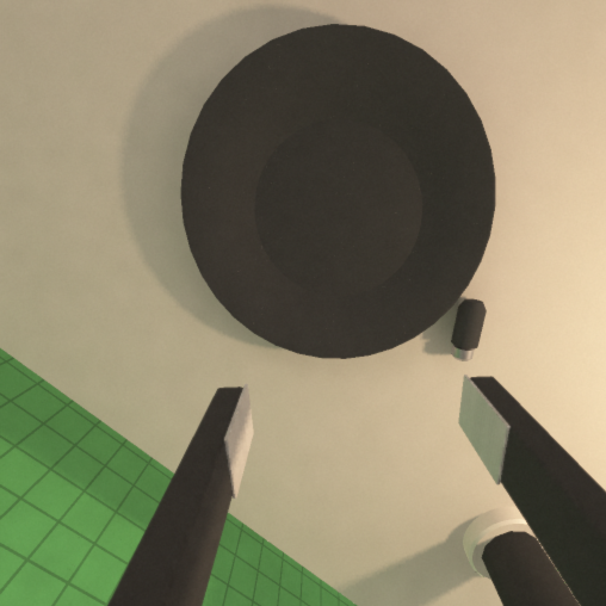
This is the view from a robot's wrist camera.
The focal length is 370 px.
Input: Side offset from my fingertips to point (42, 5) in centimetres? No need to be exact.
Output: 19 cm left.
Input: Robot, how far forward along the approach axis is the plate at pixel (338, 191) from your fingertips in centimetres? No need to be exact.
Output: 21 cm.
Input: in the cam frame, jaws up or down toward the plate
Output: Up.
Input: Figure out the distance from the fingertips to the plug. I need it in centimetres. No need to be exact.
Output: 23 cm.
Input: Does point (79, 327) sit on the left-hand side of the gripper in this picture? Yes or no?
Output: Yes.
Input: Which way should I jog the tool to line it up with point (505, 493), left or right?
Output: Right.
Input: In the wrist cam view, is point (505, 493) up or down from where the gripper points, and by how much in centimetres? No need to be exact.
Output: 24 cm down.
